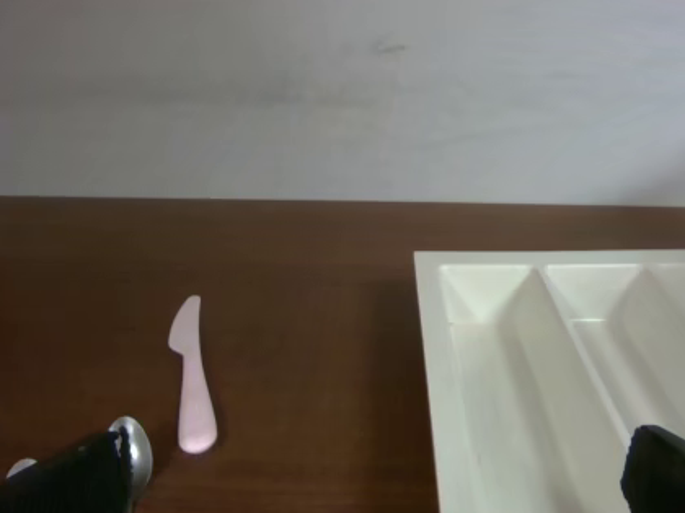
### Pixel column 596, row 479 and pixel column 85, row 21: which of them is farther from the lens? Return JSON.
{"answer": "pixel column 85, row 21"}

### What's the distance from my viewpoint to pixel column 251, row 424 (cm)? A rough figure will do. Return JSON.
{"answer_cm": 33}

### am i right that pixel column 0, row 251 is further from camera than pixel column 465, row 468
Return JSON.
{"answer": true}

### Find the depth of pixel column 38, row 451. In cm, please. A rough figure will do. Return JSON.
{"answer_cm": 32}

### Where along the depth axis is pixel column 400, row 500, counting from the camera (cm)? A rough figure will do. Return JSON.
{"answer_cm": 27}

